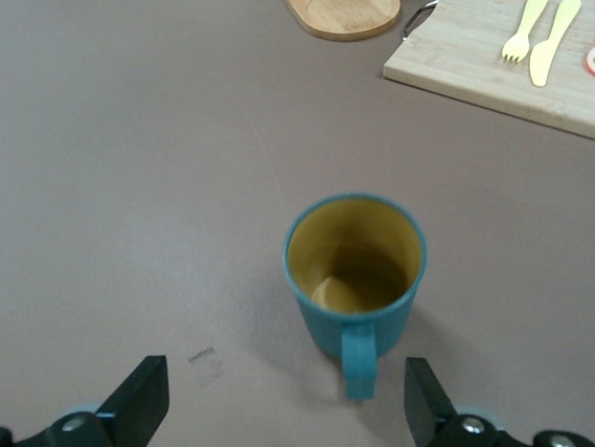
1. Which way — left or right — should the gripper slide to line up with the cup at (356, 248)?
right
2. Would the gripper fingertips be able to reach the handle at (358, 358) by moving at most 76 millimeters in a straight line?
yes
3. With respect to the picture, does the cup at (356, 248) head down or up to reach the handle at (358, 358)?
down
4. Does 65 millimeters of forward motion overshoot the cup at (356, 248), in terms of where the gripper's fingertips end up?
no
